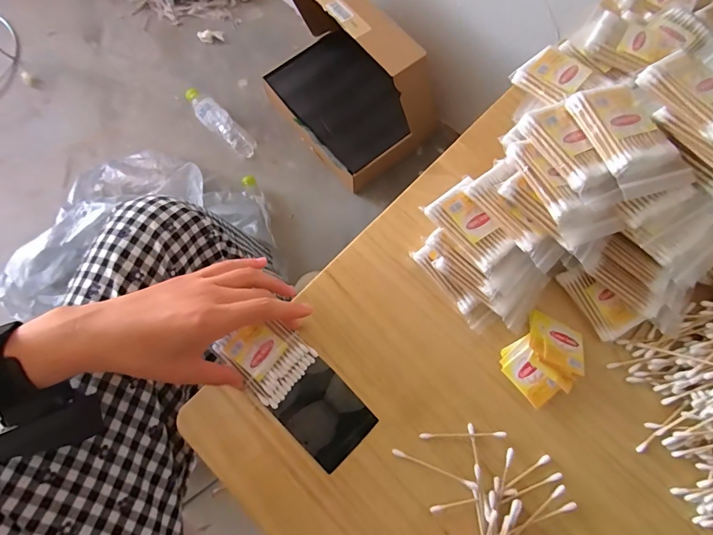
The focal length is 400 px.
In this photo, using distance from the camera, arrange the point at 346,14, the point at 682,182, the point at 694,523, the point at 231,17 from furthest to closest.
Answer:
the point at 231,17, the point at 346,14, the point at 694,523, the point at 682,182

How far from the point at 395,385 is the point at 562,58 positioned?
325 mm

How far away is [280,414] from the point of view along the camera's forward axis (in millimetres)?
349

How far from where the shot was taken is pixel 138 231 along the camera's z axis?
0.372 metres

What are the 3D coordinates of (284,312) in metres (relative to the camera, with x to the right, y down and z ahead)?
(-0.057, 0.036, 0.322)

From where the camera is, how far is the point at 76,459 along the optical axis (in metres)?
0.319

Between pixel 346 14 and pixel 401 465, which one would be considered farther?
pixel 346 14

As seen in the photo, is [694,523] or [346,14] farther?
[346,14]

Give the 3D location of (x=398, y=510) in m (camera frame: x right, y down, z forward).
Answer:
(0.035, 0.202, 0.335)

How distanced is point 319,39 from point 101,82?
1.963ft

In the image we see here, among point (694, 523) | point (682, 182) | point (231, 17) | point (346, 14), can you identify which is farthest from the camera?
point (231, 17)

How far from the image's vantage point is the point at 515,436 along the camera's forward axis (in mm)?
348

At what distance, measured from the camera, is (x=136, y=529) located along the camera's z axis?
31.7 cm

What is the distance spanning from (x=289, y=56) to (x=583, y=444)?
1026 mm

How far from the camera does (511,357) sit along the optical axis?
0.358 meters

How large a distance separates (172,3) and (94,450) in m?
1.242

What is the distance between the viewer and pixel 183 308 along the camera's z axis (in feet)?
0.966

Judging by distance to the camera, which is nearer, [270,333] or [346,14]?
[270,333]

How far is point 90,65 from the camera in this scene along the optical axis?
1.088 meters

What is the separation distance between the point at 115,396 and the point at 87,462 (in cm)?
5.2

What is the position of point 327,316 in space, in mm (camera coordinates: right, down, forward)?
(-27, 45, 373)

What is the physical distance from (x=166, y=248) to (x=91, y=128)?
92.7 centimetres

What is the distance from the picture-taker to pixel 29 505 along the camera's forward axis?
0.990 ft
